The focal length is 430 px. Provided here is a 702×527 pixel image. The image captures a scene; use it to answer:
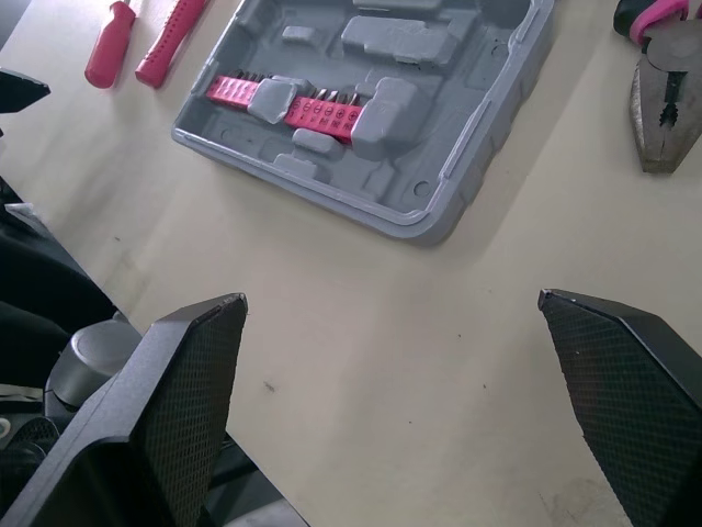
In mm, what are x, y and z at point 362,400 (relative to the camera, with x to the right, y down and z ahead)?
(3, 56, 175)

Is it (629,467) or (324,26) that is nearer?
(629,467)

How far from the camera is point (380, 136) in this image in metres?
0.19

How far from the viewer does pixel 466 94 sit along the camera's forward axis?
188 millimetres

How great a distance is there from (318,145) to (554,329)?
0.492 ft

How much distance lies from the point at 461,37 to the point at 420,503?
7.66 inches

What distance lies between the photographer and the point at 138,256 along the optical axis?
0.936 ft

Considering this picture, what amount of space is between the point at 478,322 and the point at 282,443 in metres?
0.10

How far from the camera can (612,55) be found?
0.554 feet

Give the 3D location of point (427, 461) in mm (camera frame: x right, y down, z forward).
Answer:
(26, 72, 156)

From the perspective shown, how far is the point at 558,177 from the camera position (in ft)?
0.53

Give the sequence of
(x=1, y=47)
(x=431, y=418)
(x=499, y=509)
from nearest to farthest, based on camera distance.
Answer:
1. (x=499, y=509)
2. (x=431, y=418)
3. (x=1, y=47)

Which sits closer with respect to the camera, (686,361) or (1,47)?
(686,361)

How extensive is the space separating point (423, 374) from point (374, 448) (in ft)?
0.11

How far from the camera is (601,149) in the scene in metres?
0.16

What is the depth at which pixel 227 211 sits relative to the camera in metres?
0.26

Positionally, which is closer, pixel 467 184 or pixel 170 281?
pixel 467 184

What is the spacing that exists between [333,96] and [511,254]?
12.4cm

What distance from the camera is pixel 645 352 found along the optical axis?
0.217 ft

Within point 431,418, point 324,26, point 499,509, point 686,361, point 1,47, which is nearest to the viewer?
point 686,361

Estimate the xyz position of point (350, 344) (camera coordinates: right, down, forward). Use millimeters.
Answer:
(-2, 35, 186)

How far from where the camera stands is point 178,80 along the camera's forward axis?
335mm
